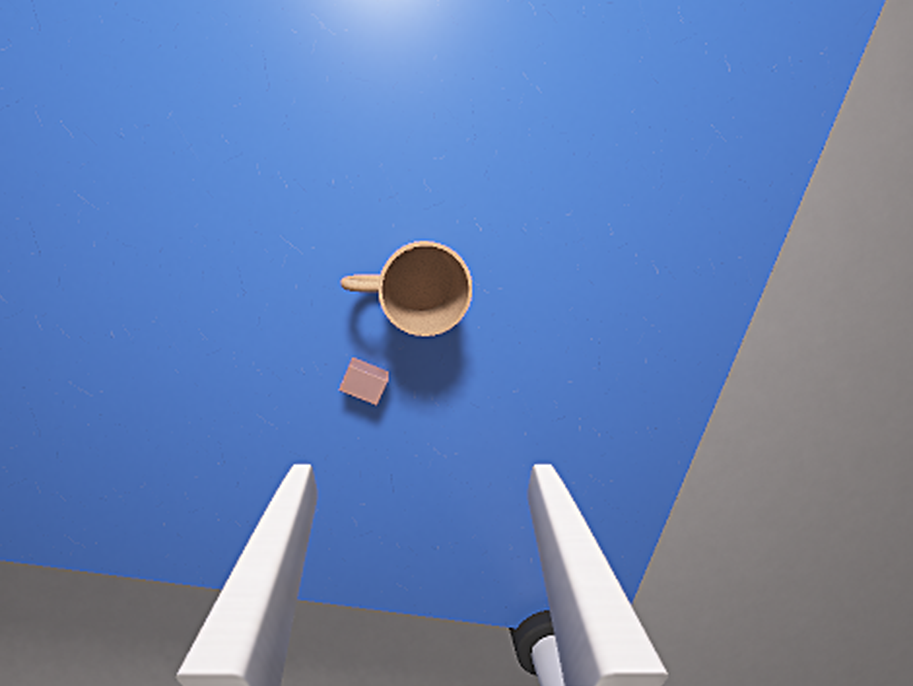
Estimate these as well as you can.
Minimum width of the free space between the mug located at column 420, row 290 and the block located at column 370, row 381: 6.5 centimeters
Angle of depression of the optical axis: 73 degrees
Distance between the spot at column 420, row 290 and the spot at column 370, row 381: 10.3 centimeters
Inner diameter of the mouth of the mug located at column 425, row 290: 7.2 centimeters
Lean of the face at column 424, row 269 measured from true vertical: 90 degrees
